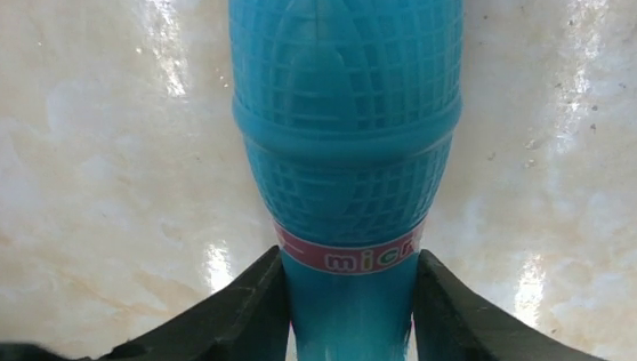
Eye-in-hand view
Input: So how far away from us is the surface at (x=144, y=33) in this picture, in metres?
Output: approximately 0.149 m
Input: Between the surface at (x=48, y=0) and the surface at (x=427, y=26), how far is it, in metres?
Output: approximately 0.121 m
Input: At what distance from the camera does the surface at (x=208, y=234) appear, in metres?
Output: approximately 0.183 m
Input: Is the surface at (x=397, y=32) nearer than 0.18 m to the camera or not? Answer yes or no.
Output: yes
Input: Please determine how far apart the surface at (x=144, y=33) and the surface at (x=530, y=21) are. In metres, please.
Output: approximately 0.110 m
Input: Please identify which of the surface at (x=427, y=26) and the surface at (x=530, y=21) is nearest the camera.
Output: the surface at (x=427, y=26)
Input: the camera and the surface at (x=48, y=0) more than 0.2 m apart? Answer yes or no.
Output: no
